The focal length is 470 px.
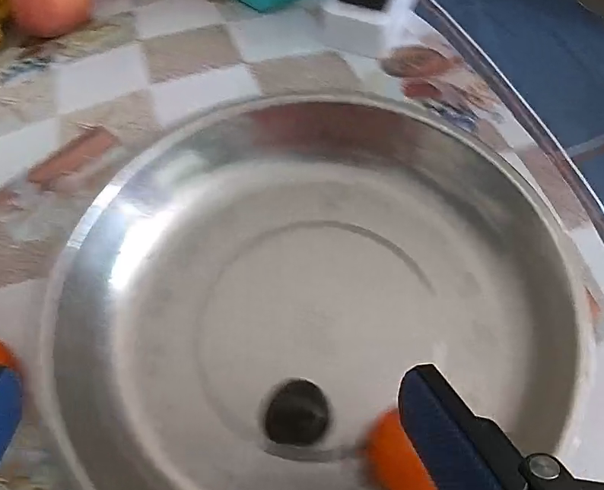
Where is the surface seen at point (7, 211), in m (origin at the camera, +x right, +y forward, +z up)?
(-0.171, 0.234, 0.020)

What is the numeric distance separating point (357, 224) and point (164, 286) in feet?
0.32

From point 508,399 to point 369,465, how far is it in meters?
0.07

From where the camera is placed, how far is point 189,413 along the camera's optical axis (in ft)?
0.60

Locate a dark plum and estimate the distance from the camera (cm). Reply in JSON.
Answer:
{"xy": [295, 411], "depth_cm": 16.7}

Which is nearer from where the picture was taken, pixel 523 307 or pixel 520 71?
pixel 523 307

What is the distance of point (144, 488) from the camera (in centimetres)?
15.4

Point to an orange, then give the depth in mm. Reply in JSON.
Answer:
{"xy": [396, 456], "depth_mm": 150}

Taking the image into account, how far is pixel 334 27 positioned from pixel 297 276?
0.18 meters

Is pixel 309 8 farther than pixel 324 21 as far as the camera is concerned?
Yes

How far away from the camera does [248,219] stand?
0.23 m

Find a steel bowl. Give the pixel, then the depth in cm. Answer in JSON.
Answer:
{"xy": [476, 202], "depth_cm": 22.2}

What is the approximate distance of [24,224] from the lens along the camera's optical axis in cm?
22.9

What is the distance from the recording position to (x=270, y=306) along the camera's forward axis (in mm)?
209

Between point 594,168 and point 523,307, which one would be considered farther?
point 594,168

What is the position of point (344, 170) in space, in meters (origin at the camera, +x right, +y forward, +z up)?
(0.023, 0.244, 0.039)

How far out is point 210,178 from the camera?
23.4 centimetres

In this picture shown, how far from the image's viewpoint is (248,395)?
0.616 ft

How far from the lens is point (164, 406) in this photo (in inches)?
7.20

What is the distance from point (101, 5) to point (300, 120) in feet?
0.85
